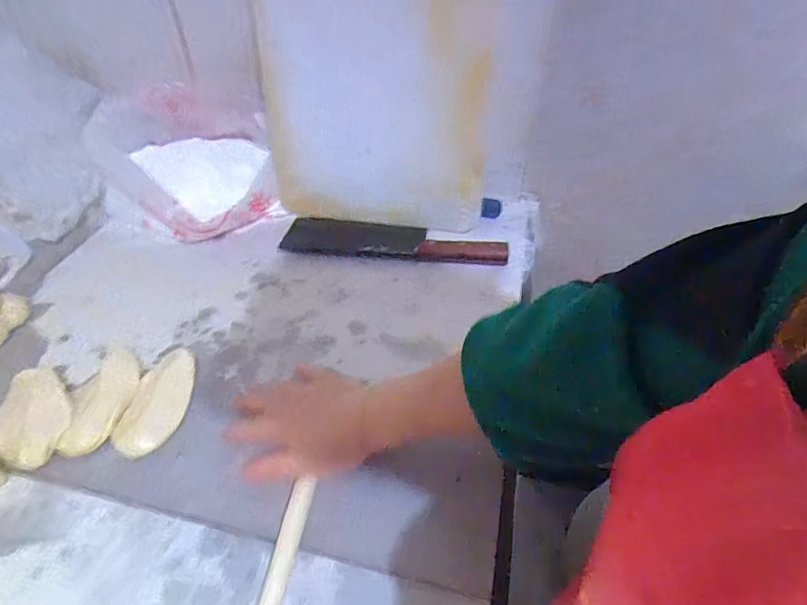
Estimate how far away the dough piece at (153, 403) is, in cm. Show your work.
Edges: (189, 350), (129, 458)
Actual size ≈ 12.0 cm
Size in pixels = √((189 − 129)² + (458 − 350)²) = 124 px
Focal length ≈ 470 px
Distance = focal length × actual size / size in pixels = 470 × 12.0 / 124 = 45.5 cm
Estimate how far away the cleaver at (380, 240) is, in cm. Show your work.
Edges: (284, 234), (508, 250)
Actual size ≈ 31.0 cm
Size in pixels = √((508 − 284)² + (250 − 234)²) = 225 px
Distance = focal length × actual size / size in pixels = 470 × 31.0 / 225 = 64.8 cm
